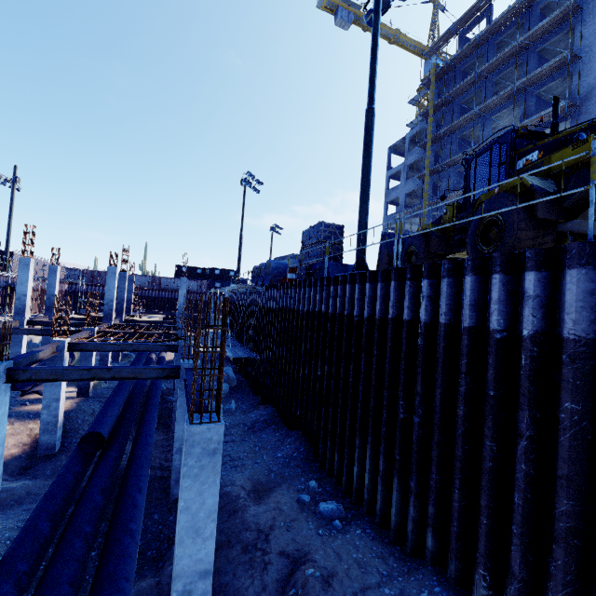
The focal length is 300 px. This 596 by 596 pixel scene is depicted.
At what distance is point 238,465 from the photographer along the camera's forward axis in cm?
1020

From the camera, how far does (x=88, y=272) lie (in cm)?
4803

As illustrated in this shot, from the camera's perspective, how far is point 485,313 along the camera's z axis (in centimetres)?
511

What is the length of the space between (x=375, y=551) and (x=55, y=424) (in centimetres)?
1317

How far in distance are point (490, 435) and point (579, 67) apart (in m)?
34.2

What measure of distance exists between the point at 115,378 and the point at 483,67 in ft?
135

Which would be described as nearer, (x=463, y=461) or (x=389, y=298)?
(x=463, y=461)

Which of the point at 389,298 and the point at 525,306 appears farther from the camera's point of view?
the point at 389,298

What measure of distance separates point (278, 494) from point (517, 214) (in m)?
9.27

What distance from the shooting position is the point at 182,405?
9.52 metres

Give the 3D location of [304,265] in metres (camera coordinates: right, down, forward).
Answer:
(0.33, -1.53, 14.21)

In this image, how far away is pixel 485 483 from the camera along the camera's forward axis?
474cm

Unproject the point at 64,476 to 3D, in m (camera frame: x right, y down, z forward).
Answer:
(-6.14, 4.70, 7.85)

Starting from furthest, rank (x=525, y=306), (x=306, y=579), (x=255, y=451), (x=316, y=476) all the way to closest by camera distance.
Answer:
(x=255, y=451) → (x=316, y=476) → (x=306, y=579) → (x=525, y=306)

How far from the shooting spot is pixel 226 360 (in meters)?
25.8

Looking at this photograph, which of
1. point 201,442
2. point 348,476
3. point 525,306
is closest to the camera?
point 525,306

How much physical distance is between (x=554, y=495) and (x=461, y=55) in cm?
4472

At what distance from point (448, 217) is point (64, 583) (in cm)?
1310

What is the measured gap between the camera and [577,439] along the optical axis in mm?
3779

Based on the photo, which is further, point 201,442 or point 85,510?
point 85,510

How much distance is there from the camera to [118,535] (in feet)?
19.9

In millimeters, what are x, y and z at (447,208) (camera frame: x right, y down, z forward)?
(5266, -3166, 10500)

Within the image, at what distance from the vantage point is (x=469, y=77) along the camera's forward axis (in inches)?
1239
